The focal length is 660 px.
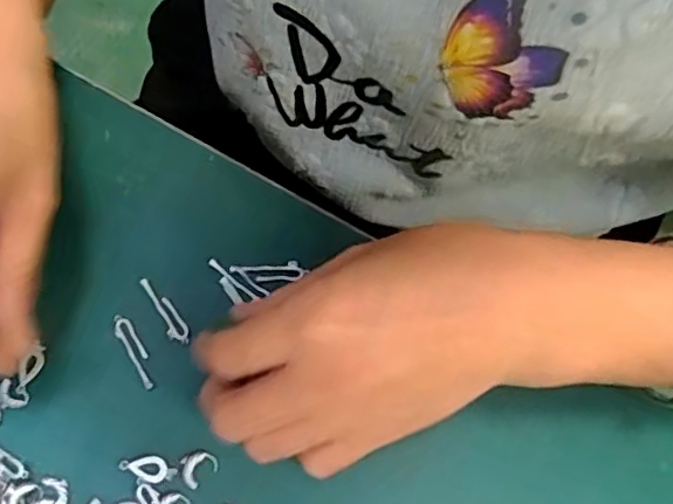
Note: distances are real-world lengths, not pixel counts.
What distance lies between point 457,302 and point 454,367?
2.3 cm

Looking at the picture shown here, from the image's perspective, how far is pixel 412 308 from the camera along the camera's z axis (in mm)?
216

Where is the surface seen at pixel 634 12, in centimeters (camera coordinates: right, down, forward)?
(8.1, -6.6, 19.2)

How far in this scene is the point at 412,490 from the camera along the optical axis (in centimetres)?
26.9

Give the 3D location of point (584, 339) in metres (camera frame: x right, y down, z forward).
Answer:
(0.080, 0.029, 0.231)

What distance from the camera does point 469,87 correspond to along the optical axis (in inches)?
8.87

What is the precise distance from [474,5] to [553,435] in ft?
0.564

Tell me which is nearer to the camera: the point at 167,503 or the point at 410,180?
the point at 167,503

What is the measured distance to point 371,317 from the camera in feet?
0.698

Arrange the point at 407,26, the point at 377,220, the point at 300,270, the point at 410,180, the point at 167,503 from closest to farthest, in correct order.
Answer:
the point at 407,26
the point at 167,503
the point at 300,270
the point at 410,180
the point at 377,220

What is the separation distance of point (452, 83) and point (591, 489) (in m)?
0.167

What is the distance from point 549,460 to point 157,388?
0.522 feet

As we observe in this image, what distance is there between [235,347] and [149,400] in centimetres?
6.4

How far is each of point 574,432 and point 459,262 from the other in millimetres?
104

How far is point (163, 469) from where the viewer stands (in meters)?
0.255

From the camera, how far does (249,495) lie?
0.258 metres

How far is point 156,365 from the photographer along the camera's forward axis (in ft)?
0.882

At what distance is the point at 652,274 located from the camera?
9.27 inches

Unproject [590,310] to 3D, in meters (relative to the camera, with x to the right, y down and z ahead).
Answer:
(0.081, 0.019, 0.229)

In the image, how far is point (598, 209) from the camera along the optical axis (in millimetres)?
387

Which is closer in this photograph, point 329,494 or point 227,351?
point 227,351

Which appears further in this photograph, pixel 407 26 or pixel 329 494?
pixel 329 494

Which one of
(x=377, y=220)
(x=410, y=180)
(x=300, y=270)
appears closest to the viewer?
(x=300, y=270)
